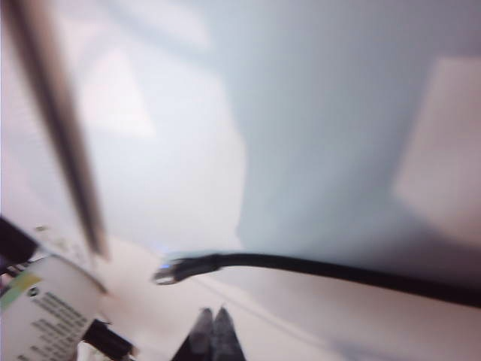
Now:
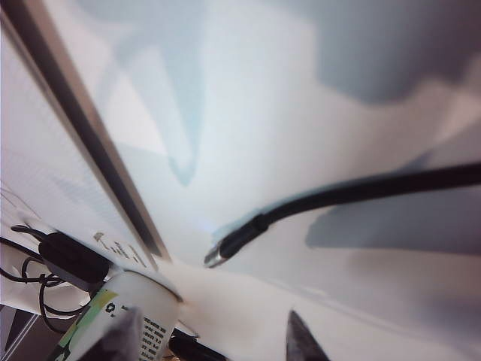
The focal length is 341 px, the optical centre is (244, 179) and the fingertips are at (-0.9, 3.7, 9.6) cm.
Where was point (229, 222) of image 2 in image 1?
[186, 251]
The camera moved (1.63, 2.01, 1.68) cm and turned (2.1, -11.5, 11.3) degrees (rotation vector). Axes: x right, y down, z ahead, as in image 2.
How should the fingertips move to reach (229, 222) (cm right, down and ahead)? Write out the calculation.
In image 1: (186, 251)
Lens distortion: small
Corrected for the turn = (186, 251) rotated by (-2.1, 11.5, -11.3) degrees = (271, 267)
Disparity in y = 267 - 222 = 45 px
Pixels from centre = 267 - 179 = 88 px
Depth = (focal length * move down - pixels from centre * move ahead) / disparity = (341 * 2.01 - 88 * 1.68) / 45 = (685.41 - 147.84) / 45 = 537.57 / 45 = 11.9 cm
Right of the camera = (x - centre x) * depth / focal length = (229 - 244) * 11.9 / 341 = -0.5 cm
Down from the camera = (y - centre y) * depth / focal length = (222 - 179) * 11.9 / 341 = 1.5 cm
Offset = (right, down, depth) - fingertips = (-0.5, 1.5, 11.9) - (-0.9, 3.7, 9.6) = (0.4, -2.2, 2.3) cm
Would closing now pinch that exact spot? no
